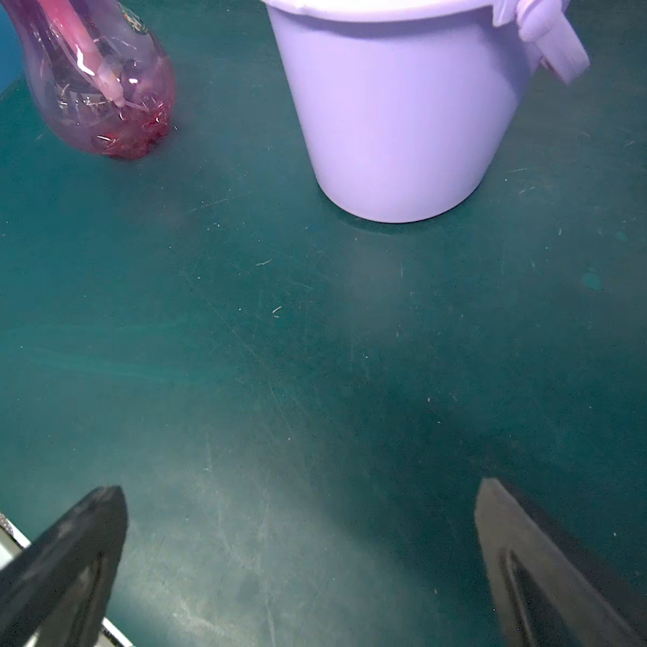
Q: whats the distance gripper tips -> the bucket seen at (408, 77)
(in cm) Digits only.
A: 20.0
